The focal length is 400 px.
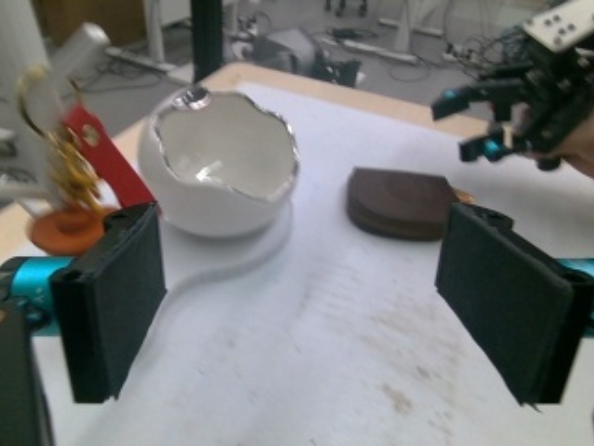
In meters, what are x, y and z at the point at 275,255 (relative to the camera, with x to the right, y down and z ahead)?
(-0.020, 0.029, 0.357)

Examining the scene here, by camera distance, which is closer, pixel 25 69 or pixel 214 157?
pixel 25 69

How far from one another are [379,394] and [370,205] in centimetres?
17.2

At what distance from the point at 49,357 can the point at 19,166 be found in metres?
1.423

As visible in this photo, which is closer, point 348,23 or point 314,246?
point 314,246

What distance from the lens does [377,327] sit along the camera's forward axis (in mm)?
315

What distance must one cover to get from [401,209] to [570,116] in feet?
0.529

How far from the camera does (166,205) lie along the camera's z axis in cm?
29.9

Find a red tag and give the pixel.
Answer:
(95, 155)

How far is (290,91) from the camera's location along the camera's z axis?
62.3 cm

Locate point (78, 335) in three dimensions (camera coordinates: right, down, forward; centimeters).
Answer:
(-3.7, 1.9, 6.5)

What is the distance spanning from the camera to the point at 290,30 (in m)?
1.990

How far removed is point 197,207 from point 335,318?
0.136m

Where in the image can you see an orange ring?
(64, 229)

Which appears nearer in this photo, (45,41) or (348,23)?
(45,41)

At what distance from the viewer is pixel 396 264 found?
0.369 m

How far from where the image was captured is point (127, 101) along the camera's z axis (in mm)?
1837

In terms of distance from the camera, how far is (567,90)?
14.44 inches

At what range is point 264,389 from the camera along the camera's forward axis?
0.873 feet
